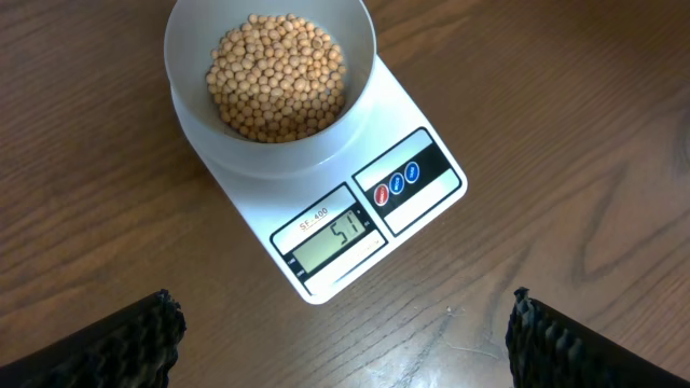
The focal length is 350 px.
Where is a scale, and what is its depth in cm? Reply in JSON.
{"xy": [336, 193], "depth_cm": 25.1}
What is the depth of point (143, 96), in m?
0.271
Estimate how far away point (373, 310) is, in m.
0.262
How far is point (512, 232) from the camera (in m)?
0.279
